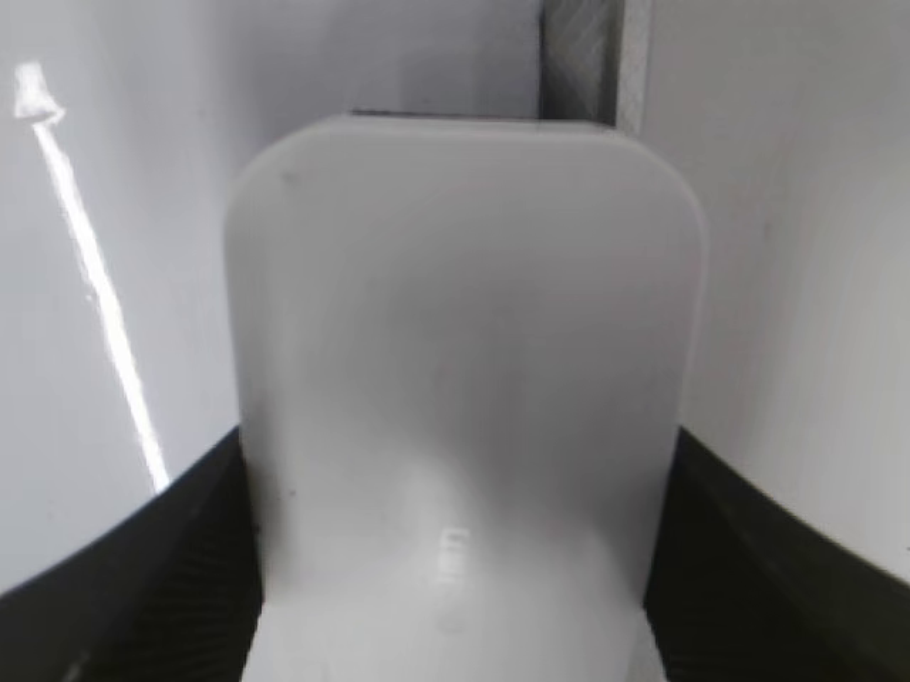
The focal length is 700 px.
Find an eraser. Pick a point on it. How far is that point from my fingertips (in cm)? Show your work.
Where the fingertips would meet: at (451, 461), depth ≈ 12.1 cm
Eraser: at (455, 471), depth ≈ 9.8 cm
Ahead = object depth - fingertip depth = 9.8 - 12.1 = -2.3 cm
Right of the fingertips ≈ 0.1 cm
Down from the fingertips ≈ -0.3 cm
Total distance = √(ahead² + right² + down²) = √((-2.3)² + 0.1² + (-0.3)²) = 2.3 cm
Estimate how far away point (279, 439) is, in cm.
9.7
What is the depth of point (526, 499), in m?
0.100
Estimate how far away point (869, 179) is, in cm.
14.1
